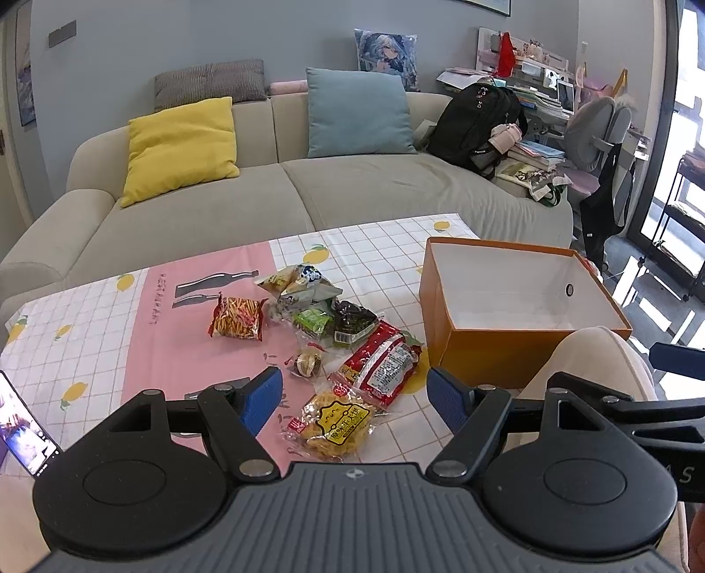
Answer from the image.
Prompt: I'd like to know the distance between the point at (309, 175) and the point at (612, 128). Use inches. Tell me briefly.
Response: 51.8 inches or so.

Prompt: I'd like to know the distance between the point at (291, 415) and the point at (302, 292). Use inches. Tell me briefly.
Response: 7.3 inches or so.

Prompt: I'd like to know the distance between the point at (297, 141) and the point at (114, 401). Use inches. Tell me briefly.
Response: 46.7 inches or so.

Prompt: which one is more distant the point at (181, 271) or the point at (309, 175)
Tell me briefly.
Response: The point at (309, 175), it's more distant.

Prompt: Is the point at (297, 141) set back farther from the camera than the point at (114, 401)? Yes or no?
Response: Yes.

